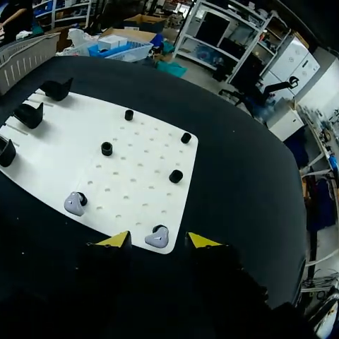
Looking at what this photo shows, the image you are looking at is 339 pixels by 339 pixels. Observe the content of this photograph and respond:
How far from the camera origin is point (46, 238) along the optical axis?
9.8 centimetres

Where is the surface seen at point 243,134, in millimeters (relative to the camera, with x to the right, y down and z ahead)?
(155, -74, 280)

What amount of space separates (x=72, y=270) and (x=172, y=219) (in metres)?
0.116

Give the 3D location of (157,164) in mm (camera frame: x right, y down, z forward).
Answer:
(-13, -6, 168)

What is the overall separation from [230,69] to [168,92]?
2.917 meters

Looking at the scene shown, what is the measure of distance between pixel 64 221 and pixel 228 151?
0.249 meters

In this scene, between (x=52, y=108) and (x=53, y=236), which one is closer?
(x=53, y=236)

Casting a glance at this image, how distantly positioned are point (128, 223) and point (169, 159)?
0.087m

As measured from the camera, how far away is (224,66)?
2.117m

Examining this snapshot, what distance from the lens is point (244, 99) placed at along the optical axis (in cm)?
189.5

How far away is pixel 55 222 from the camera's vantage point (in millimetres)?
109

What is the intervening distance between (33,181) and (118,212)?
0.104 metres

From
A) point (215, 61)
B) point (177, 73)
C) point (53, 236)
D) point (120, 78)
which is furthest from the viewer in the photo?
point (215, 61)

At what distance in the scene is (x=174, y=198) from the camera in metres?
0.156

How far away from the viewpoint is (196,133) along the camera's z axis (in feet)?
0.741

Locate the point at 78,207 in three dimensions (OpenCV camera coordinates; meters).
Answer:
(-0.067, 0.028, 0.093)

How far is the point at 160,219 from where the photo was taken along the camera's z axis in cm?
14.1

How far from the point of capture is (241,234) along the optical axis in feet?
0.564

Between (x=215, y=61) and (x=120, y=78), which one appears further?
(x=215, y=61)

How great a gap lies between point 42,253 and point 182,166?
0.613 feet

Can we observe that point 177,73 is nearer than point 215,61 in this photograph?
Yes

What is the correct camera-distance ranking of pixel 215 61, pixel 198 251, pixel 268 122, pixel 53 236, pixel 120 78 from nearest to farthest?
1. pixel 198 251
2. pixel 53 236
3. pixel 120 78
4. pixel 268 122
5. pixel 215 61

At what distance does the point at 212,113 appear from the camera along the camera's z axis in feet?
0.895
